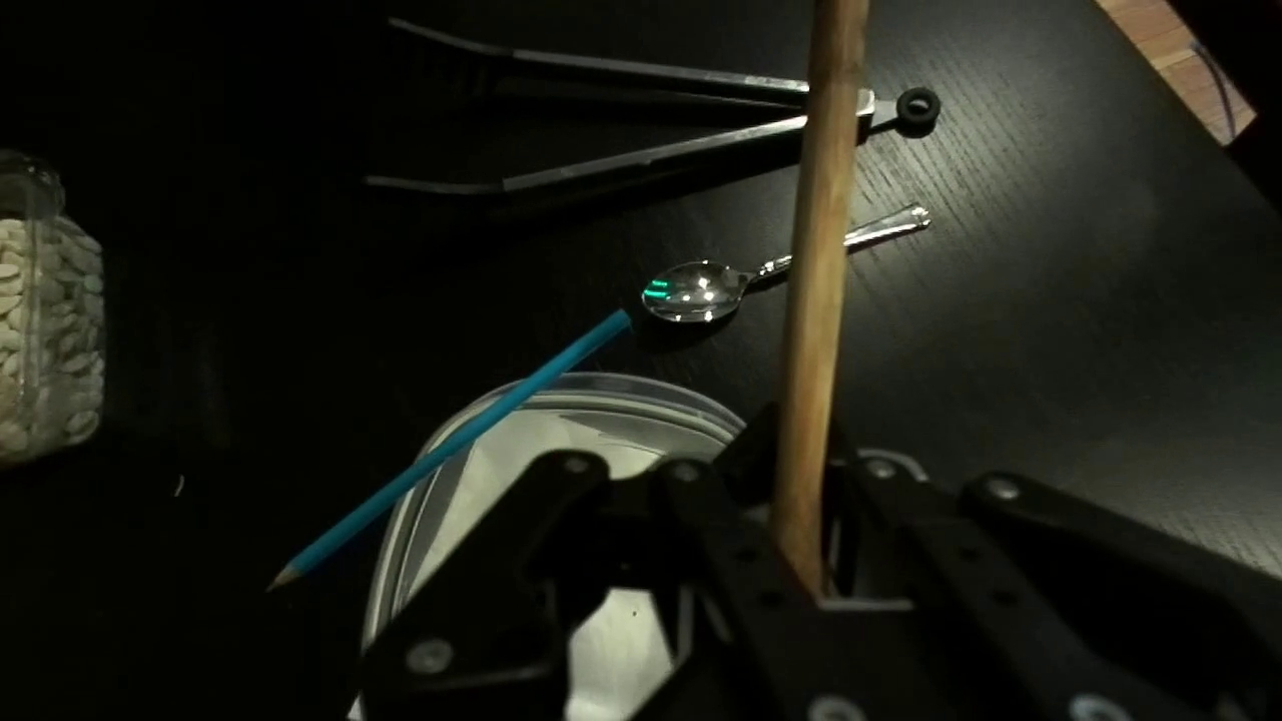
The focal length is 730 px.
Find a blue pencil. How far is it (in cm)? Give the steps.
Position in the image: (455, 441)
Opposite edges: (268, 589), (625, 314)
Size in the image = √((625 − 268)² + (589 − 314)²) = 451 px
Actual size ≈ 17.2 cm
Distance from the camera = focal length × actual size ÷ size in the image = 730 × 17.2 ÷ 451 = 27.8 cm
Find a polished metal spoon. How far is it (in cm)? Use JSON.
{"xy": [694, 291], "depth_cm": 39.1}
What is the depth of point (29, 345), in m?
0.42
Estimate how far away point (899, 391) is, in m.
0.37
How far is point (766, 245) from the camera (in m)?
0.41
